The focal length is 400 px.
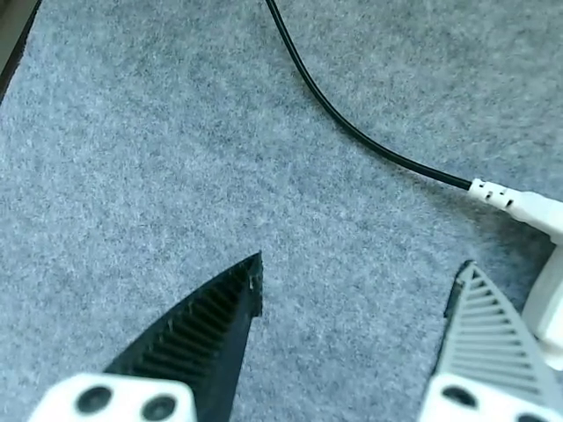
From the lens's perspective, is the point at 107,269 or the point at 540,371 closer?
the point at 540,371

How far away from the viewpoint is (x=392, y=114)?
17.0 cm

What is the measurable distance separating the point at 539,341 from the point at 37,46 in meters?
0.27

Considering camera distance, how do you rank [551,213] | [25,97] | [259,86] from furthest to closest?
1. [25,97]
2. [259,86]
3. [551,213]

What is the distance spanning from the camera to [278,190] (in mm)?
181

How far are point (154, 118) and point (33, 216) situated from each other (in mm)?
85

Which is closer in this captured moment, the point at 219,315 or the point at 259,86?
the point at 219,315

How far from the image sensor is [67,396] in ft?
0.24

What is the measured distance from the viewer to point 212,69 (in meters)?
0.19

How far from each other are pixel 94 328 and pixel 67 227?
5.3cm

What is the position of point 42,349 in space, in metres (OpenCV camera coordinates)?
(-0.123, 0.071, 0.204)

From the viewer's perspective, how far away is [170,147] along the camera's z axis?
0.20 m

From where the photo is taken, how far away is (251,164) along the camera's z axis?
7.26 inches

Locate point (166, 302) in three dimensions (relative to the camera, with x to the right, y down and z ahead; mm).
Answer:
(-55, 44, 190)

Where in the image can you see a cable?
(352, 127)

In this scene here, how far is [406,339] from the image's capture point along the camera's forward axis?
0.16 m

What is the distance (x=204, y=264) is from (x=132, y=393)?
0.373 ft

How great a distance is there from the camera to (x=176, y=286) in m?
0.19
